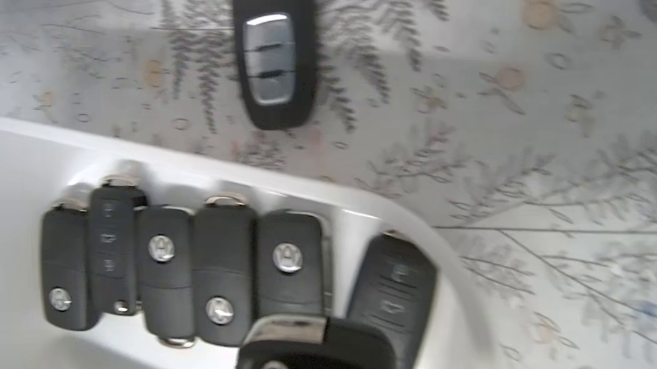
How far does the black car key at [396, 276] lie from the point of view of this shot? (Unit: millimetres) Roughly 169 mm.
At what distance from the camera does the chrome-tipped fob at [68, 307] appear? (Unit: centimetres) The chrome-tipped fob at [68, 307] sits about 23.0 cm away.
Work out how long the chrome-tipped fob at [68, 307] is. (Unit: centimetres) It's 6.5 cm long.
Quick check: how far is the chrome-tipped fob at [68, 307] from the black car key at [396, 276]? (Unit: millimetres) That's roughly 181 mm.
